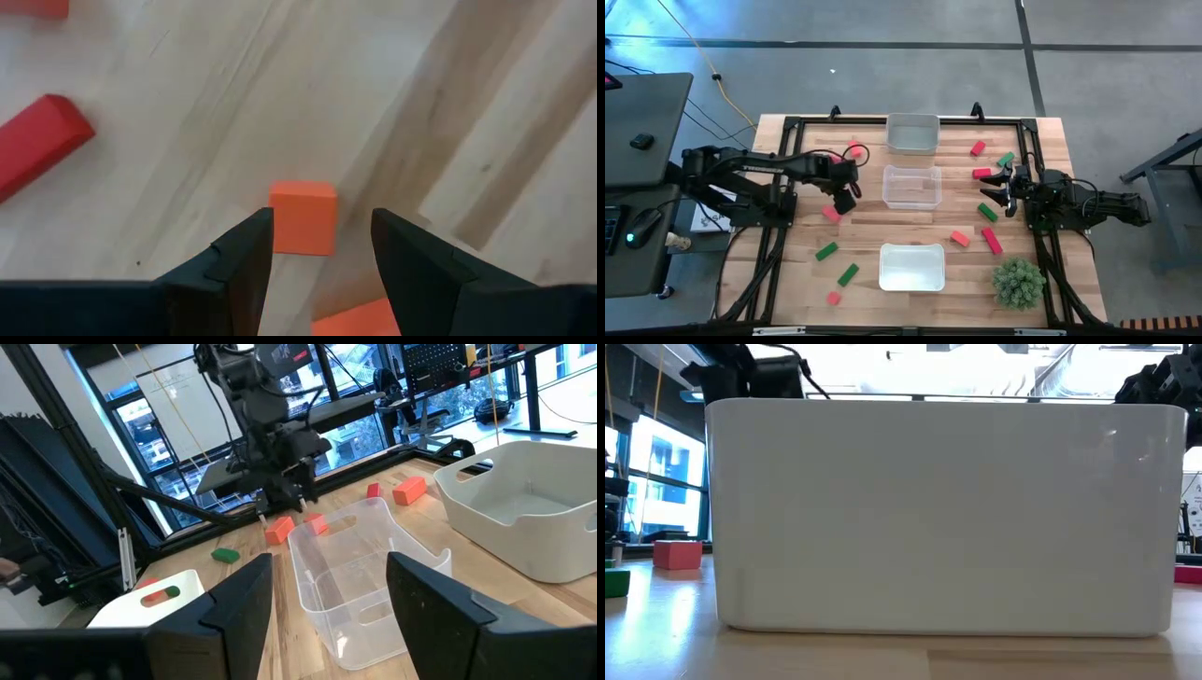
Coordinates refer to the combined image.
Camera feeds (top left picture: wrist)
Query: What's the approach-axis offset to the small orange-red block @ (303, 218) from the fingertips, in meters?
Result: 0.019 m.
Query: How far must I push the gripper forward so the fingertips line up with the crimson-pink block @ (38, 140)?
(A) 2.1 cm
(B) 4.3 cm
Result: B
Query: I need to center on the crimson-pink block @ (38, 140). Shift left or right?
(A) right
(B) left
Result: B
